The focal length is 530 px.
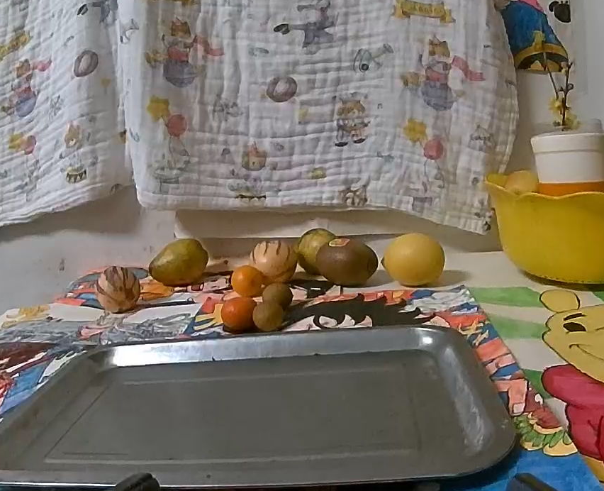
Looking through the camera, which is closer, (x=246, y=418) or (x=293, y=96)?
(x=246, y=418)

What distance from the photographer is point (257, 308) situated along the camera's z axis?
1.497 ft

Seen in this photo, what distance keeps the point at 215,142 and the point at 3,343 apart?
1.092 ft

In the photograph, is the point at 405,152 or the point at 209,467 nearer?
the point at 209,467

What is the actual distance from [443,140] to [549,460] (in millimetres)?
460

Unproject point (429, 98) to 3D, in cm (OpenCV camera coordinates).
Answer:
(14.5, -17.6, 59.3)

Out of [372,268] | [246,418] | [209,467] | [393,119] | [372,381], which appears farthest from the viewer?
[393,119]

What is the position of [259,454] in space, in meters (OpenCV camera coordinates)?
(-0.024, 0.111, 0.267)

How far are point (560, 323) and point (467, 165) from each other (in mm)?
257

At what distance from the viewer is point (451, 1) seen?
1.833ft

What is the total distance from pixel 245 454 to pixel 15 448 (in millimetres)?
152

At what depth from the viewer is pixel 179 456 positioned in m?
0.271

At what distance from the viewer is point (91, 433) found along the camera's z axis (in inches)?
11.95

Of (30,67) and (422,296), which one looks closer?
(422,296)

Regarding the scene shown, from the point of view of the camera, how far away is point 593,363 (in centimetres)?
32.3

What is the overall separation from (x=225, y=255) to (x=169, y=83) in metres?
0.236

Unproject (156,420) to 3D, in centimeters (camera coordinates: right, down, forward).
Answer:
(-9.4, 10.8, 31.6)

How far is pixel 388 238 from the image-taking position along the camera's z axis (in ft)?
2.182

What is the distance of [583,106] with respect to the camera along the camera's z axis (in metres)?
0.597

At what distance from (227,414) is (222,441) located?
1.24 inches

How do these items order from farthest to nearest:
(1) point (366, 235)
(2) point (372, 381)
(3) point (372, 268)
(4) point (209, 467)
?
(1) point (366, 235) → (3) point (372, 268) → (2) point (372, 381) → (4) point (209, 467)

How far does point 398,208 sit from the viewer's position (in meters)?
0.628

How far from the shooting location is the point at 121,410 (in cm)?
33.3
